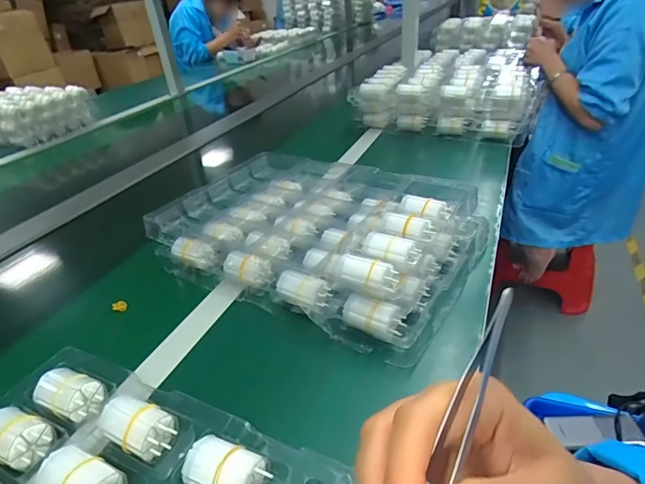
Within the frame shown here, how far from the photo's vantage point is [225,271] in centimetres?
52.7

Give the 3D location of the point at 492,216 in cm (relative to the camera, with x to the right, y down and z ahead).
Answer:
(26.2, -3.9, 64.1)

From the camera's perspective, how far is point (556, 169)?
3.847 feet

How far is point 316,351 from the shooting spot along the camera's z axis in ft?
1.40

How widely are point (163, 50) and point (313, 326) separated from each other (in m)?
1.28

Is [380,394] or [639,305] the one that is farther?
[639,305]

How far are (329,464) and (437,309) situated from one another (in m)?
0.22

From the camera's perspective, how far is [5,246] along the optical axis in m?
1.03

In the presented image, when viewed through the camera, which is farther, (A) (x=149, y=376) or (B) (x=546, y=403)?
(B) (x=546, y=403)

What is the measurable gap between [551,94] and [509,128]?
1.328ft

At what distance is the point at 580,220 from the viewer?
4.013ft

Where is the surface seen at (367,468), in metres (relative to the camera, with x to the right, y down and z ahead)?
(0.018, 0.091, 0.166)

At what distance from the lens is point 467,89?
88.5cm

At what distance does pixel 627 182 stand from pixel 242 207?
1.12m

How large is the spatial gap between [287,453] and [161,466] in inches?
4.26

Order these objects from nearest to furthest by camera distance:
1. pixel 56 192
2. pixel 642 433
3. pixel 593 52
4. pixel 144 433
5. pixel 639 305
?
pixel 144 433 < pixel 642 433 < pixel 593 52 < pixel 56 192 < pixel 639 305

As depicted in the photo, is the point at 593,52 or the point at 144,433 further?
the point at 593,52

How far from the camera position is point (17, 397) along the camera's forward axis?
39.9 cm

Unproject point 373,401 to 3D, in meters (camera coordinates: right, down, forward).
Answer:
(0.048, 0.149, 0.389)

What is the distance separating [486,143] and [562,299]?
0.78 meters

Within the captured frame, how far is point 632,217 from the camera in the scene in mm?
1211

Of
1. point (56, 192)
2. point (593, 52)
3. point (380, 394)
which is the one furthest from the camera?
point (56, 192)

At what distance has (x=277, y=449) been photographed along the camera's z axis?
12.77 inches
